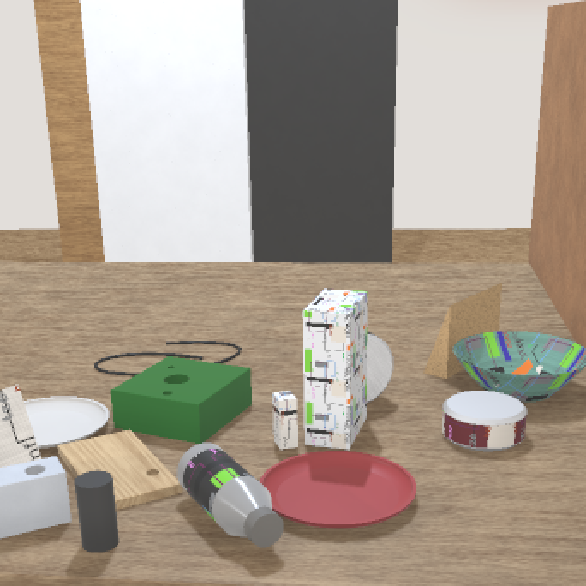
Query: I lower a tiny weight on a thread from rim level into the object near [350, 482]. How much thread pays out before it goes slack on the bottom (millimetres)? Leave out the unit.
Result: 10
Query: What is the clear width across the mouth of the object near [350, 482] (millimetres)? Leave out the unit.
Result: 137
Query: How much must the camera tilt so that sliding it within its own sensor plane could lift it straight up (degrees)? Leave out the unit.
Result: 15
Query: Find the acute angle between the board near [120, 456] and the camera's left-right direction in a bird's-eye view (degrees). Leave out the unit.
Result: 61
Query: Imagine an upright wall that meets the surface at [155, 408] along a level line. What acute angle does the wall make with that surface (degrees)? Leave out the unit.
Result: 0
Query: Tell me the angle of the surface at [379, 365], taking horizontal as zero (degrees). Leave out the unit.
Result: 90
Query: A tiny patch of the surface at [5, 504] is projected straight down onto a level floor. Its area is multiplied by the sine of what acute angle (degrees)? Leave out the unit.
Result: 0
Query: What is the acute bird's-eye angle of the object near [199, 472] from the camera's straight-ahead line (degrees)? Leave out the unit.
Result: 29
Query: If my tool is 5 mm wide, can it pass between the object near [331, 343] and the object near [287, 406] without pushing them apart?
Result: Yes.
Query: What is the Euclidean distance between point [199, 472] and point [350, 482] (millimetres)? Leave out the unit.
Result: 150
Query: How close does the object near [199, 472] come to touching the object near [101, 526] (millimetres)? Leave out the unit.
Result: 72
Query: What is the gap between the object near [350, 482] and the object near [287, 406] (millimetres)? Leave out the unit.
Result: 41
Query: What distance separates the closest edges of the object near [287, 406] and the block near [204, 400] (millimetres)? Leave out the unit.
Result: 67
